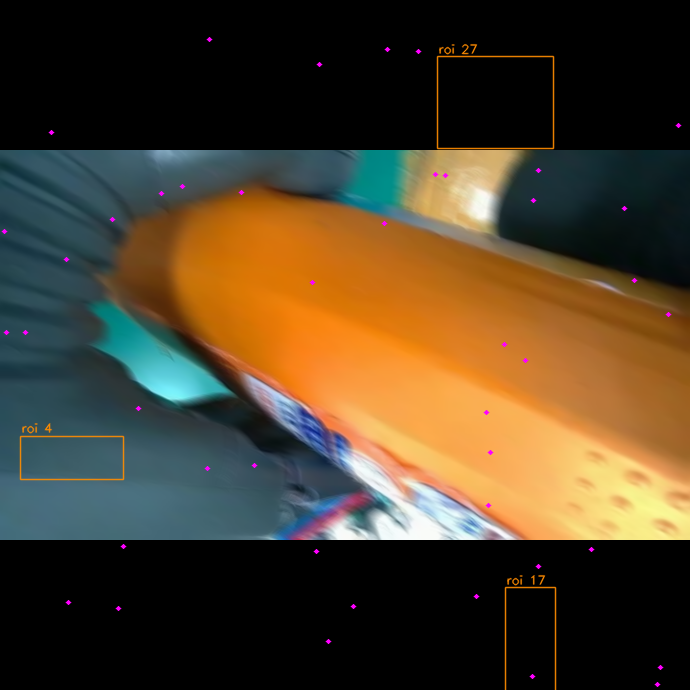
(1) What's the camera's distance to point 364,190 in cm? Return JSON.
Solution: {"value_cm": 34.5}
